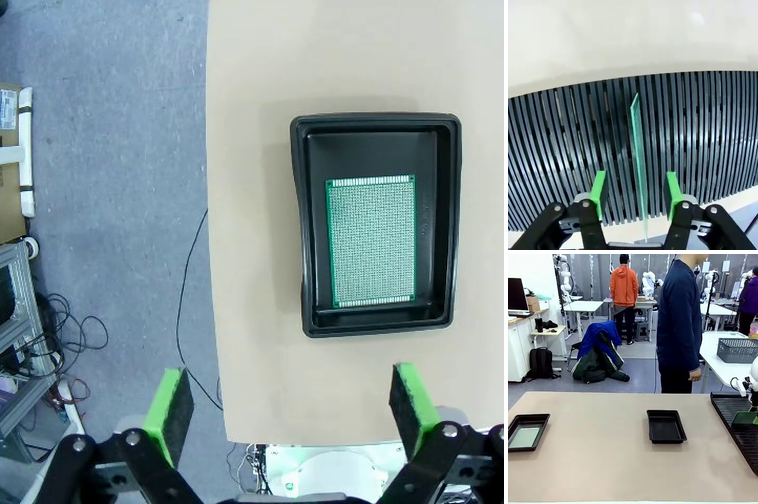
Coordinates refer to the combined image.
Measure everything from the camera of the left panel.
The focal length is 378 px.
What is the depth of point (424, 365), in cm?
37.3
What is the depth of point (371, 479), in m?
0.545
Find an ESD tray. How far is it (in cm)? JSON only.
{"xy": [375, 122], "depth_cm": 27.6}
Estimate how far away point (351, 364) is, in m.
0.372
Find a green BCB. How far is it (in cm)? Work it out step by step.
Pixel: (373, 240)
Opposite edges: (329, 244), (415, 239)
Size in the image = sqrt((415 - 329)^2 + (244 - 239)^2) = 86 px
Actual size ≈ 7.8 cm
Depth = focal length * actual size / size in the image = 378 * 7.8 / 86 = 34.3 cm
